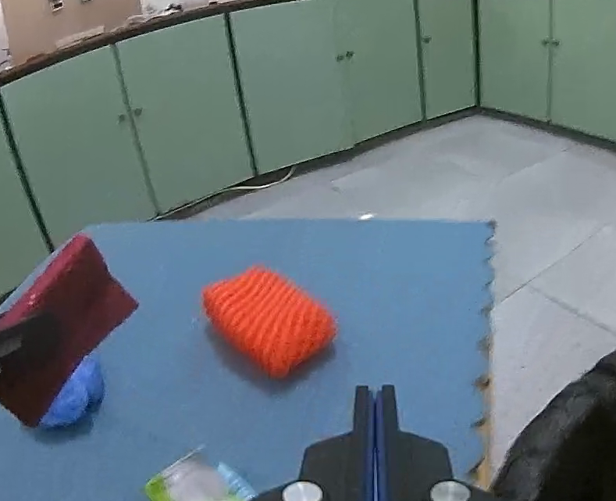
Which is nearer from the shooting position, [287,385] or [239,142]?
[287,385]

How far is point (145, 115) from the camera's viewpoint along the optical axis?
62.88 inches

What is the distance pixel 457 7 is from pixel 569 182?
111.5 centimetres

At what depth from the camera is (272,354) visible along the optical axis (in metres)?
0.323

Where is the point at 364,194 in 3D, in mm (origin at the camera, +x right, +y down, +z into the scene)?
(206, -209, 1762)

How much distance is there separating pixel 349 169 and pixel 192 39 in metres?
0.844

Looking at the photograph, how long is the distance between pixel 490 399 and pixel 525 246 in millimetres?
1140

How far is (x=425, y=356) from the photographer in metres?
0.331

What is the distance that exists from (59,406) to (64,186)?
1.431 m

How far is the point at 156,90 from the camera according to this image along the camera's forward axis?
158.1 cm

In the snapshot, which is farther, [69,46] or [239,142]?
[239,142]

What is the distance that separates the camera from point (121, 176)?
5.365 feet

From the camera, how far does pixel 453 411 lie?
283 mm

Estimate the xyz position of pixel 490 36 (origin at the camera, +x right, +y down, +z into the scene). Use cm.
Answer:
(89.3, -111.5, 215.0)

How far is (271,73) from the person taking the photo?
1.775m

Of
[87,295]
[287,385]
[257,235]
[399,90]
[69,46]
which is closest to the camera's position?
[87,295]

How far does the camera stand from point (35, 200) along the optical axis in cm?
148.1

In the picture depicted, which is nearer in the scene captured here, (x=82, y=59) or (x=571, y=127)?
(x=82, y=59)

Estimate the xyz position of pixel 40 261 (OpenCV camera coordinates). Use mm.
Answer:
(-984, 23, 1554)

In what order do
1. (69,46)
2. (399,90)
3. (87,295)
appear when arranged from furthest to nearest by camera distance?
(399,90) > (69,46) > (87,295)

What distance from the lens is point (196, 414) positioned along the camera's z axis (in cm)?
32.3

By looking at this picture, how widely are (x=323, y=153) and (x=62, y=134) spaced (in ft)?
3.544

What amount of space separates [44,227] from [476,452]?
5.461ft
